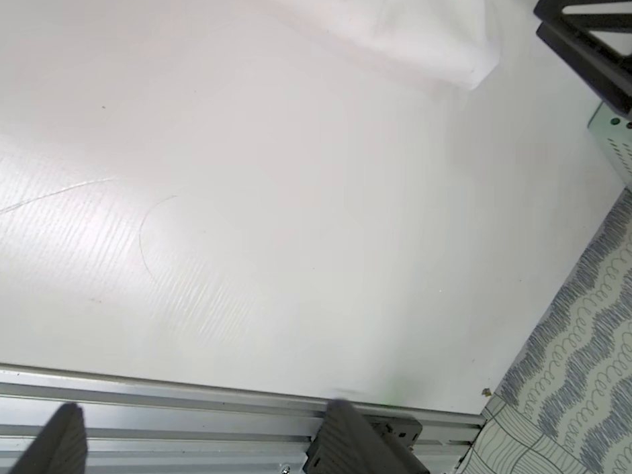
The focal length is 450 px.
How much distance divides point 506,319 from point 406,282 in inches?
10.22

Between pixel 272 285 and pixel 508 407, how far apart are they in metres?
0.574

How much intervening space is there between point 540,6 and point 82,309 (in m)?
0.360

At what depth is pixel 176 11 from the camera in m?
0.229

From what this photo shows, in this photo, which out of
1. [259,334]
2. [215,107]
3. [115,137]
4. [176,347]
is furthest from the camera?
[259,334]

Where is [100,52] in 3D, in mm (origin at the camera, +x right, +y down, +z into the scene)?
(-114, -91, 212)

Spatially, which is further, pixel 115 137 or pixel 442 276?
pixel 442 276

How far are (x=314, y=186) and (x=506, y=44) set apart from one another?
0.713 feet

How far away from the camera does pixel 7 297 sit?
0.778 feet

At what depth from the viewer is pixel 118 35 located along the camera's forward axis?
215mm

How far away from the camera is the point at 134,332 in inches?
12.23

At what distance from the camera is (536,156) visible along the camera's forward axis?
55.7 centimetres

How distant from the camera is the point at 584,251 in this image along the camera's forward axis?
803 millimetres

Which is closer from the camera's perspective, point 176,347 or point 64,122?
point 64,122

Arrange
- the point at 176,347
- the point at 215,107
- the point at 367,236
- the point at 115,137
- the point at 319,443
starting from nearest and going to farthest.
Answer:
the point at 115,137 → the point at 215,107 → the point at 176,347 → the point at 367,236 → the point at 319,443

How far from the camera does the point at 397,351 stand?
0.559 meters

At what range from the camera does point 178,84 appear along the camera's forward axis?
0.250m

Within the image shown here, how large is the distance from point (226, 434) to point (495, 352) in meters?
0.447

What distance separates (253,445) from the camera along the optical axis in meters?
0.459

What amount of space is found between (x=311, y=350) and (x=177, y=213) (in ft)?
0.709

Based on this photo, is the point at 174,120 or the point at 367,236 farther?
the point at 367,236

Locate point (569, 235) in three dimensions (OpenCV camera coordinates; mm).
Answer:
(324, -9, 715)

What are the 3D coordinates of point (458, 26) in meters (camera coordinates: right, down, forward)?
(0.109, -0.159, 0.381)
